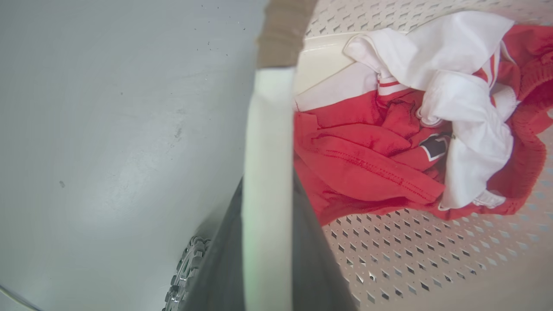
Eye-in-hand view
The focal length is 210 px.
What is the distance between the camera and the surface at (x=323, y=138)? No need to be exact.
20 centimeters
Could you estimate how far the surface at (x=339, y=161) is from the camera? No need to be exact.
20 centimeters
In this photo, does the surface at (x=345, y=154) lie less than 43 centimeters from the point the shot was taken from? Return a boolean.
true
Distance of the surface at (x=324, y=131) from the lens? No need to be exact.
21 centimeters
What's the straight distance from the surface at (x=345, y=154) over to the surface at (x=307, y=128)? No need to be exact.
4 centimeters
what is distance of the surface at (x=307, y=128) to the camera
No need to be exact.
21 centimeters
